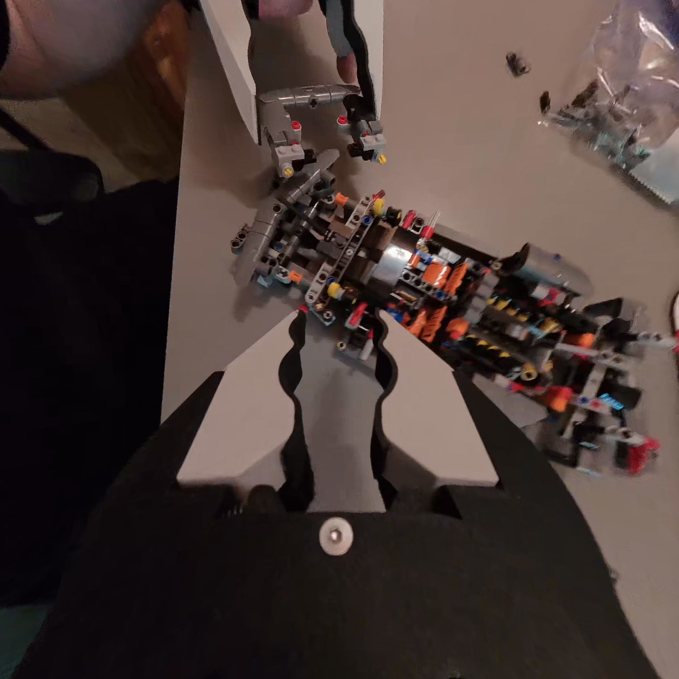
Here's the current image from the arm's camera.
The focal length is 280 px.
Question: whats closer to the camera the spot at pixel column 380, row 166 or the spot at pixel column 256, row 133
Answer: The spot at pixel column 256, row 133

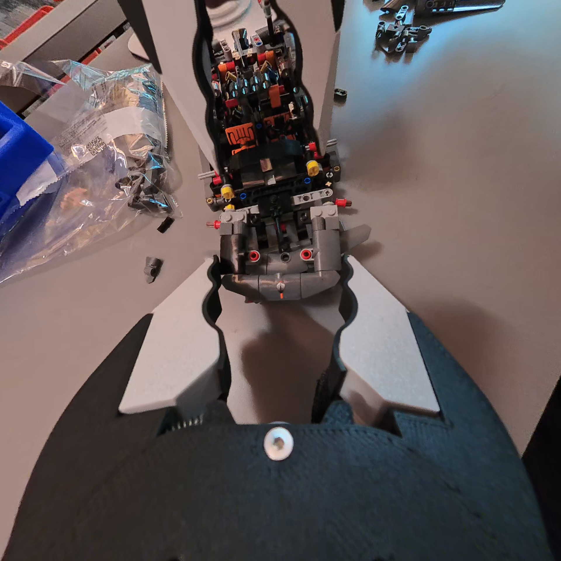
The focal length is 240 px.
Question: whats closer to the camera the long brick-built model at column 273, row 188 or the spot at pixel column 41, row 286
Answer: The long brick-built model at column 273, row 188

